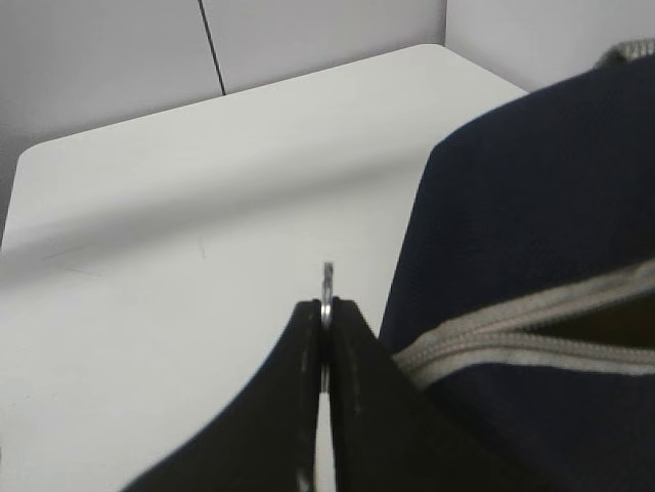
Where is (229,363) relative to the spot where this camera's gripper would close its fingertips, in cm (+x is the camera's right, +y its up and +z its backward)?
(-7.0, -7.2, -23.6)

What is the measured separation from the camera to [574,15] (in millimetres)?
551

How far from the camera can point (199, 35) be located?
2.268ft

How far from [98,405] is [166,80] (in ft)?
1.63

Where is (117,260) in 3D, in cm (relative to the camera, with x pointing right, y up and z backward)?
(-19.7, -3.2, -46.6)

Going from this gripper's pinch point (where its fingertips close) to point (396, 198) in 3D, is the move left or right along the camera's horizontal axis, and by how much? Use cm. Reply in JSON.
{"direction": "right", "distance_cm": 6.6}

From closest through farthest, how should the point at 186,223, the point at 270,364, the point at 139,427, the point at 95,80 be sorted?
1. the point at 270,364
2. the point at 139,427
3. the point at 186,223
4. the point at 95,80

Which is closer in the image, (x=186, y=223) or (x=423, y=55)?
(x=186, y=223)

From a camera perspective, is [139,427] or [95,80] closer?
[139,427]

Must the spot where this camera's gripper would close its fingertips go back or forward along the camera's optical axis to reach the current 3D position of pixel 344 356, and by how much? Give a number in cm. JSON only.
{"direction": "back", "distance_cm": 3.1}

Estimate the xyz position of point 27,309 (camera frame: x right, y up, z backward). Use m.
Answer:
(-0.257, -0.070, -0.429)

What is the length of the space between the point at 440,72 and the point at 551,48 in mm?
160

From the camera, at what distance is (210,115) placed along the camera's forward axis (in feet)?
2.28

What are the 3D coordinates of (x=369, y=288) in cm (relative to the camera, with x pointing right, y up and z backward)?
(3.2, -4.9, -39.6)

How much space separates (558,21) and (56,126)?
25.66 inches

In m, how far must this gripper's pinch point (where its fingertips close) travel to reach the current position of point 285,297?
0.28

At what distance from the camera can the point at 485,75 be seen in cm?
69.3

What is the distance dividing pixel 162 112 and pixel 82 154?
127 millimetres

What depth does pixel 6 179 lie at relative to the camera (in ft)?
2.31

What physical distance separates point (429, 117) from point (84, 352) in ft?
1.48

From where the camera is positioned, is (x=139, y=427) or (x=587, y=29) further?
(x=587, y=29)

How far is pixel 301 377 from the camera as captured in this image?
83 millimetres

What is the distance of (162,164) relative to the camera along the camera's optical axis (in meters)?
0.60

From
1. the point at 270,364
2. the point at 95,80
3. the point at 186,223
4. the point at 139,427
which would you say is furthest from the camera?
the point at 95,80

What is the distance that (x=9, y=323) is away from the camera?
1.374 ft

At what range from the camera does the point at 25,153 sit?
26.42 inches

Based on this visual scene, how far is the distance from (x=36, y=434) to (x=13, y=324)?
12.1 centimetres
